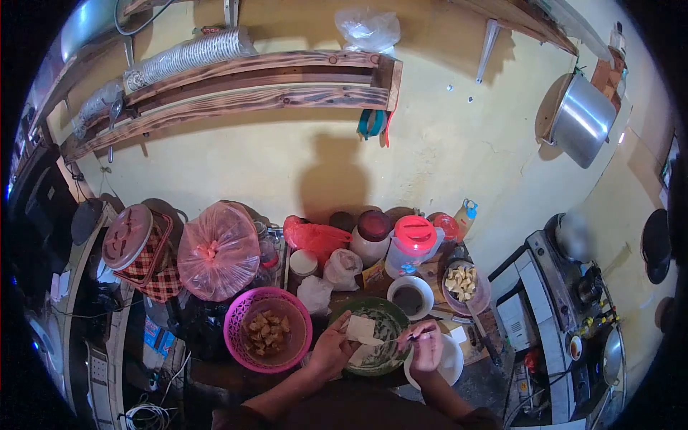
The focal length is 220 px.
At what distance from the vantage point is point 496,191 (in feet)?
2.599

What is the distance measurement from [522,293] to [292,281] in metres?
1.566

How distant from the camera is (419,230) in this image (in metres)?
0.619

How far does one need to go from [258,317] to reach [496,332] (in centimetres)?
87.6

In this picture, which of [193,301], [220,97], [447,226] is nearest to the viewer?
[220,97]

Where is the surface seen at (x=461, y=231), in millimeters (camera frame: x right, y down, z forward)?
(469, 90, 836)

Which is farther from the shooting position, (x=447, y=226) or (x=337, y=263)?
(x=447, y=226)

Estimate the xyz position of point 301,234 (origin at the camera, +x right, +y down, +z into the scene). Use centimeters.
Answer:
(-14.8, 7.7, 68.0)

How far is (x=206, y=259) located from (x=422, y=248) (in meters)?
0.635

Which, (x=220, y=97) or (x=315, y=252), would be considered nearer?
(x=220, y=97)

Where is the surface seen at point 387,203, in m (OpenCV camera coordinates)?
(0.140, -0.021, 0.781)

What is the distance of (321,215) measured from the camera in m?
0.816

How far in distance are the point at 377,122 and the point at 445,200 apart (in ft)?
1.592

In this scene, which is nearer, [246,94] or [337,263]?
[246,94]

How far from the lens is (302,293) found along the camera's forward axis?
56.8 centimetres

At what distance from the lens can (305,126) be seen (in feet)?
1.777

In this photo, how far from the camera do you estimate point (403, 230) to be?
0.621 m

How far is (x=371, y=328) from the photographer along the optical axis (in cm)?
39.6

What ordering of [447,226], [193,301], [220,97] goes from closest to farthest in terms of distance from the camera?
1. [220,97]
2. [193,301]
3. [447,226]

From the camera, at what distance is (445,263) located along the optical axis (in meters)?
0.831

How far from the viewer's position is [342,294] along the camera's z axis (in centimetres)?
74.1

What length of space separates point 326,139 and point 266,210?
1.219 ft

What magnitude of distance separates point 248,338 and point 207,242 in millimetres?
318
